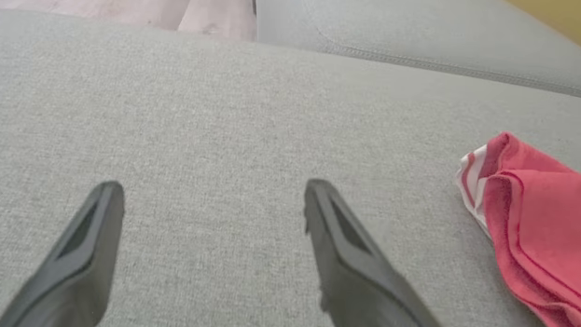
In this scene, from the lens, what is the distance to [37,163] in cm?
23.6

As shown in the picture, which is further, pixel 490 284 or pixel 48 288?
pixel 490 284

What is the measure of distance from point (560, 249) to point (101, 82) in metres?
0.302

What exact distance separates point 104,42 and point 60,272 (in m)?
0.373

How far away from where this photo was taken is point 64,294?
0.229 feet

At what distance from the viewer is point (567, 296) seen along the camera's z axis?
0.218 meters

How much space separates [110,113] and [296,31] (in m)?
0.560

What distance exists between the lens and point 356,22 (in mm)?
726

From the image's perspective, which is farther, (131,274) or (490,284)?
(490,284)

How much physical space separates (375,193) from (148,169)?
0.135 m

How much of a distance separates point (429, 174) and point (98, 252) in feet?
0.866

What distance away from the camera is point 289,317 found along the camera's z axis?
20.5 centimetres

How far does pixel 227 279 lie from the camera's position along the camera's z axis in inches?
8.25

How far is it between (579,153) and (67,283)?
16.24 inches

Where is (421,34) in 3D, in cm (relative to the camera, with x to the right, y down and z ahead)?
(19.5, -19.8, 73.0)

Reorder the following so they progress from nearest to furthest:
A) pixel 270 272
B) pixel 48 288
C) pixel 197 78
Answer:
pixel 48 288
pixel 270 272
pixel 197 78

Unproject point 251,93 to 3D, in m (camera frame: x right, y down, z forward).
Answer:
(-0.031, -0.055, 0.357)

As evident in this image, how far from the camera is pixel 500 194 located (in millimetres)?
253

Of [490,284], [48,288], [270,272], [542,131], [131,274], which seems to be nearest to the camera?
[48,288]

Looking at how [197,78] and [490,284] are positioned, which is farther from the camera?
[197,78]

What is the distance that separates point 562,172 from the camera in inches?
10.13

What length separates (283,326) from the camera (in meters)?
0.200

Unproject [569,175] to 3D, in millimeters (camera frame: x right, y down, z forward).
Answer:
(141, 6, 256)
